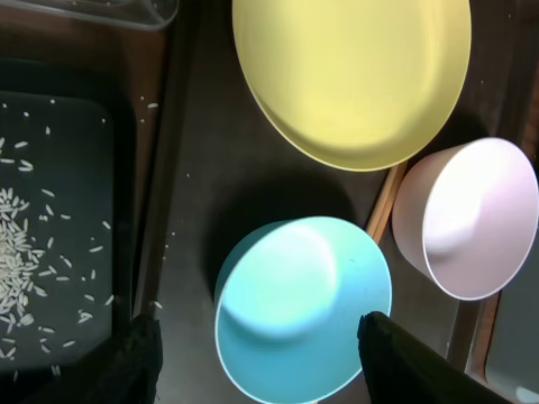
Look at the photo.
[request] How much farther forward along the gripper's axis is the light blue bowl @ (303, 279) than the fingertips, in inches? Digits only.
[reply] 5.7
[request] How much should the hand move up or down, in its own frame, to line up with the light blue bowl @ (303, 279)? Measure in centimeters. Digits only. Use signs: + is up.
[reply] -9.6
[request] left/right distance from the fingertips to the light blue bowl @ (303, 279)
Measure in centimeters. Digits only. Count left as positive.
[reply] -3.4
